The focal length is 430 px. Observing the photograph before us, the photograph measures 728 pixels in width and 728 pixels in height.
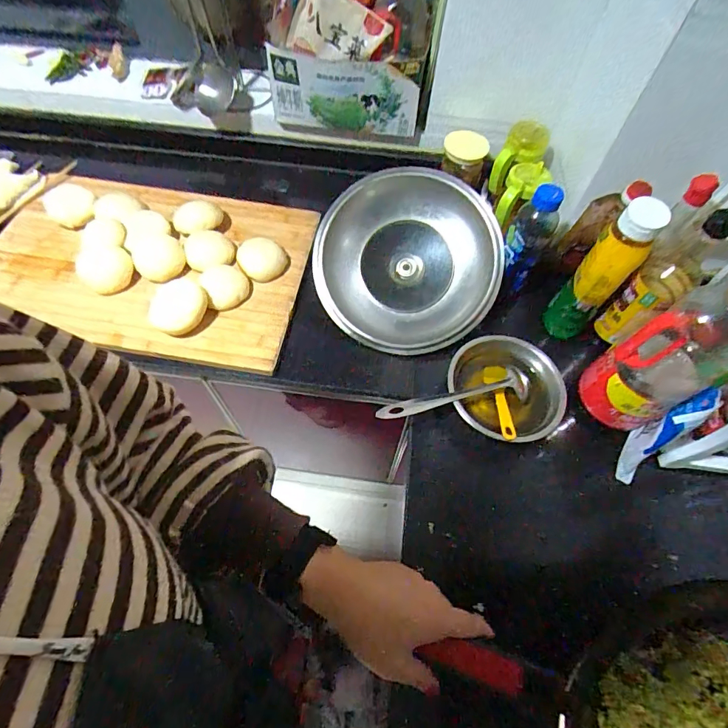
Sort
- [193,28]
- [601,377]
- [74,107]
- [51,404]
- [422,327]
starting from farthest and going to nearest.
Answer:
[74,107] → [193,28] → [422,327] → [601,377] → [51,404]

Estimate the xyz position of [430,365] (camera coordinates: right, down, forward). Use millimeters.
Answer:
(104, 2, 663)

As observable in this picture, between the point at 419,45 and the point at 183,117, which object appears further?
the point at 183,117

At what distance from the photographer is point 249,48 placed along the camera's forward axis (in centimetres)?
77.0

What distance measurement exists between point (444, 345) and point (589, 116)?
2.284 ft

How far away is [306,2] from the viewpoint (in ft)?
2.062

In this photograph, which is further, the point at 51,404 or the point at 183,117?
the point at 183,117

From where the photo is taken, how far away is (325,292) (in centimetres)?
70.7

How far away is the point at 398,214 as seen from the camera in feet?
2.351

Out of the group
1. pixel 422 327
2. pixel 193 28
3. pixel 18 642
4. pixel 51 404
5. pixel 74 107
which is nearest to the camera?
pixel 18 642

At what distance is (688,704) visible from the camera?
41.2 cm

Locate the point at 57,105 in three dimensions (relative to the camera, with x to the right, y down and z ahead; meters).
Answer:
(-0.644, -0.543, 0.895)

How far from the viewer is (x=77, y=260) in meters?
0.717

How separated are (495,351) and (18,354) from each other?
1.881 feet

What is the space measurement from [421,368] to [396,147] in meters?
0.475

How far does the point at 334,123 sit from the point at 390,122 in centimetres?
10.7

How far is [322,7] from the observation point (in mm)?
619

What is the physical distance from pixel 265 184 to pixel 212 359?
0.508 meters

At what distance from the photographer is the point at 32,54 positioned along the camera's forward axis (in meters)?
0.853

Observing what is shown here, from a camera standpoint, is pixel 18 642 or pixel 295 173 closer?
pixel 18 642

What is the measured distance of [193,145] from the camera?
88.9 cm

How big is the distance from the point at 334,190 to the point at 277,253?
29.8 cm

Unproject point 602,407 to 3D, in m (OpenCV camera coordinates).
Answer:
(0.342, 0.062, 0.609)
